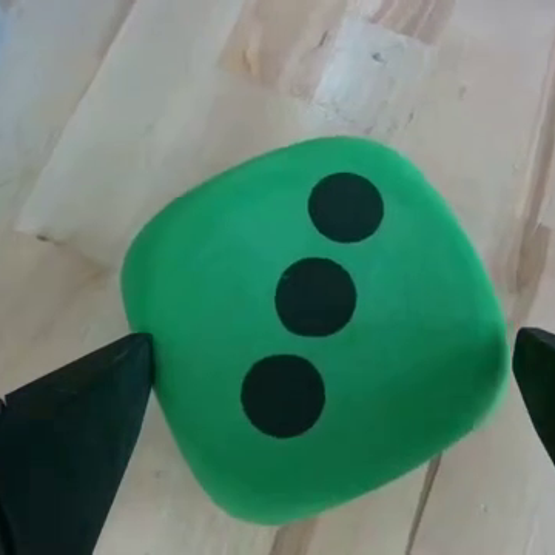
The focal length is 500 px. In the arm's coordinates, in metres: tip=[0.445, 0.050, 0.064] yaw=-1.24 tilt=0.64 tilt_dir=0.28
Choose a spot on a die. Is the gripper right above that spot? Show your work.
Die: pixel (316, 322)
Spot straight below the gripper: (346, 359)
Gap right in the image ≈ -0.006 m
Gap up in the image ≈ 0.007 m
Image right, in the arm's axes = (cos(yaw), sin(yaw)) = (cos(-1.24), sin(-1.24)) = (0.325, -0.946)
Image up, in the arm's axes = (-sin(yaw), cos(yaw)) = (0.946, 0.325)
Move = gap right · image right + gap up · image up = -0.006 · (0.325, -0.946) + 0.007 · (0.946, 0.325) = (0.005, 0.008) m
New position = tip + move = (0.445, 0.050) + (0.005, 0.008) = (0.450, 0.058) m
Length of the move = √(0.005² + 0.008²) = 0.009 m
Lined up (within 0.02 m)? 0.009 < 0.02, so yes
